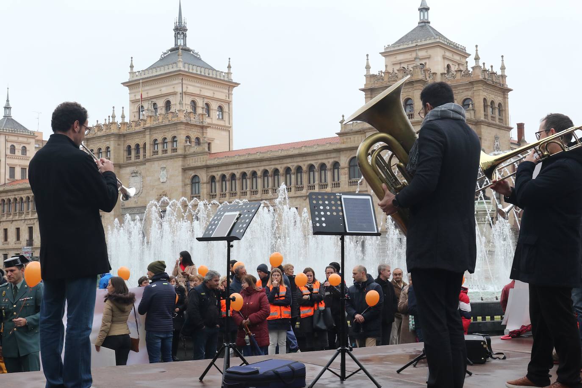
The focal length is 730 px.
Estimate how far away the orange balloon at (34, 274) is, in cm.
677.7
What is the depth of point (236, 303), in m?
8.688
